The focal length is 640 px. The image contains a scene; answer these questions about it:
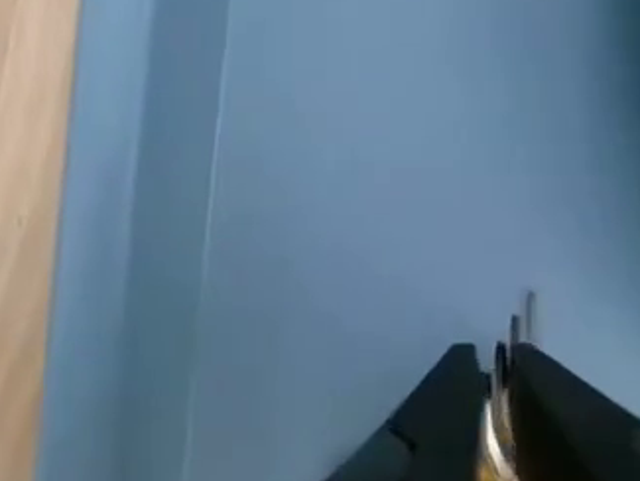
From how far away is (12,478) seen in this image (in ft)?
0.35

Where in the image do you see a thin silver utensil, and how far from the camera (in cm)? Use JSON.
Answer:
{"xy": [524, 318], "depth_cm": 12.7}

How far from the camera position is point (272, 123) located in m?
0.12

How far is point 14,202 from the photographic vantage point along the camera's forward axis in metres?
0.11

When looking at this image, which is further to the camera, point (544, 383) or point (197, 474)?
point (197, 474)

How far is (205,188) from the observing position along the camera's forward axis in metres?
0.11

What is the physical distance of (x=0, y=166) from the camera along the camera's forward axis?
4.17 inches

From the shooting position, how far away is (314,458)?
0.12 metres

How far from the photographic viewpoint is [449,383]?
0.09 metres

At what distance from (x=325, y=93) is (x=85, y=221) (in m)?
0.05

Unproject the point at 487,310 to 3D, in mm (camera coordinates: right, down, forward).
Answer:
(34, 14, 125)

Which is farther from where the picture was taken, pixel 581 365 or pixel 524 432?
pixel 581 365

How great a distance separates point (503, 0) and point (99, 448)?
11.1 centimetres

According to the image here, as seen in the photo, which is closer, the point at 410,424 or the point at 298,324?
the point at 410,424

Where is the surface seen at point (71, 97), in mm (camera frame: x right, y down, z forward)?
(-38, -23, 109)

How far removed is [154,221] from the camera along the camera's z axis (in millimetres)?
112

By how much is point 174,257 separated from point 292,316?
22mm

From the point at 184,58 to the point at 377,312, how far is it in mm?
56
